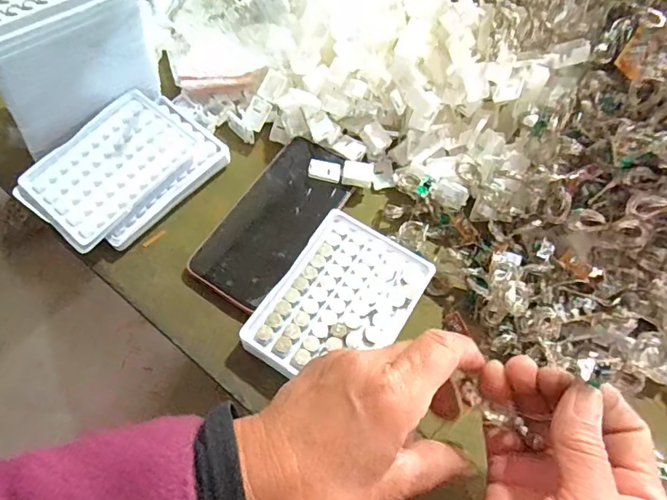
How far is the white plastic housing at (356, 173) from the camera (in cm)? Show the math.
Edge pixels: (341, 172), (374, 176)
Actual size ≈ 2.9 cm
Size in pixels = √((374 − 341)² + (176 − 172)²) = 33 px
Focal length ≈ 470 px
Distance from the camera = focal length × actual size / size in pixels = 470 × 2.9 / 33 = 41.3 cm
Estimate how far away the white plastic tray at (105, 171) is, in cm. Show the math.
Edge pixels: (47, 222), (168, 115)
Actual size ≈ 13.8 cm
Size in pixels = √((168 − 47)² + (222 − 115)²) = 162 px
Distance from the camera = focal length × actual size / size in pixels = 470 × 13.8 / 162 = 40.0 cm
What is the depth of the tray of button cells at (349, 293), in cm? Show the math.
Edge pixels: (383, 234), (287, 377)
Actual size ≈ 13.2 cm
Size in pixels = √((383 − 287)² + (377 − 234)²) = 172 px
Distance from the camera = focal length × actual size / size in pixels = 470 × 13.2 / 172 = 36.1 cm
